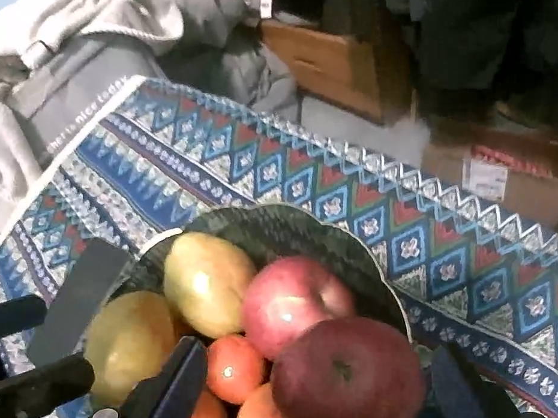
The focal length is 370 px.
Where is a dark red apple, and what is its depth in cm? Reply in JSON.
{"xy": [345, 383], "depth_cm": 14.6}
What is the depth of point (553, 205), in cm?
50.6
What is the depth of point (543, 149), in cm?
55.1
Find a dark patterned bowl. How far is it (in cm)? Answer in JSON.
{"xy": [299, 222], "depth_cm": 26.2}
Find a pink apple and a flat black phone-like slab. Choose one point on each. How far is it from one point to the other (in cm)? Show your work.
Pink apple: pixel (292, 299), depth: about 21.1 cm
Flat black phone-like slab: pixel (87, 293), depth: about 32.4 cm
Difference in the image plane: about 22.1 cm
Depth difference = 32.4 - 21.1 = 11.3 cm
Distance = sqrt(difference in the image plane^2 + depth difference^2) = sqrt(22.1^2 + 11.3^2) = 24.8 cm
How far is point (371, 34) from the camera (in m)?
0.463
